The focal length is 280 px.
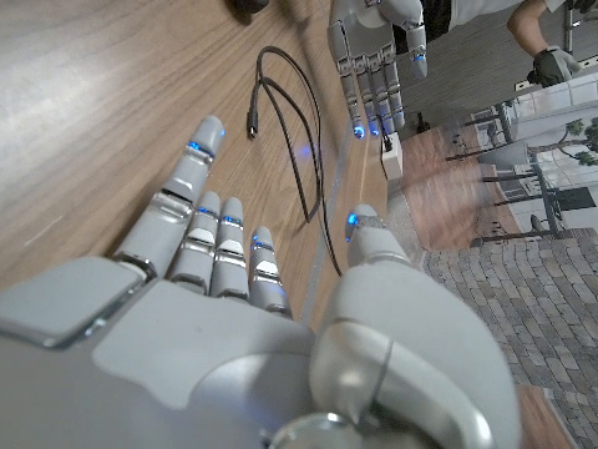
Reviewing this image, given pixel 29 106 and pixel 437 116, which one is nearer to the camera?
pixel 29 106

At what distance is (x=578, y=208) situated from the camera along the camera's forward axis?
59.0 centimetres

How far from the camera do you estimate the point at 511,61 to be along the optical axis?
1711 millimetres

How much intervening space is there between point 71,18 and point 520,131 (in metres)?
1.044

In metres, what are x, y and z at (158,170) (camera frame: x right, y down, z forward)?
(-0.091, -0.032, 0.175)

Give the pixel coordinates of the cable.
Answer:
[299,137]

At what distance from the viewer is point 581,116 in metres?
0.762

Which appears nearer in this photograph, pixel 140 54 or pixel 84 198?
pixel 84 198

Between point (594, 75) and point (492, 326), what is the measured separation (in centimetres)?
80.7

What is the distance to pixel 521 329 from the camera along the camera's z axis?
1.535ft

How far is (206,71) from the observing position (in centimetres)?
23.2

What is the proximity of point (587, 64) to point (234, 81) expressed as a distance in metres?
2.215

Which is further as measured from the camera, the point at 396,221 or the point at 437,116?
the point at 437,116

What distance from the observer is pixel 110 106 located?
0.510 feet

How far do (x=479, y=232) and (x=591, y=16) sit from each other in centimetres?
172.6

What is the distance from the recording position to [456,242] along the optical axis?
2.151 ft

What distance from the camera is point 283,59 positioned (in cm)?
37.1

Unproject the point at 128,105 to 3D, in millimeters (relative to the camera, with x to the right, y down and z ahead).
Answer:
(-104, -67, 166)
